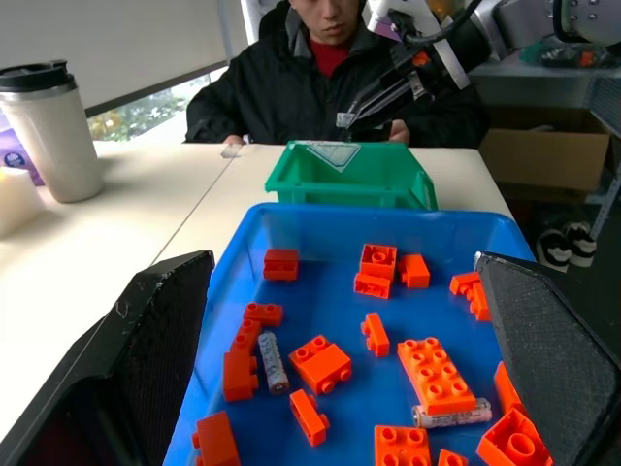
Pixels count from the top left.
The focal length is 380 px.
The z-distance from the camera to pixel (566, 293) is 7 cm.
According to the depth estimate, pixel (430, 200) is 38 cm from the camera.
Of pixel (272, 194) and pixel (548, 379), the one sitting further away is pixel (272, 194).
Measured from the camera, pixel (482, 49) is 34 cm away.
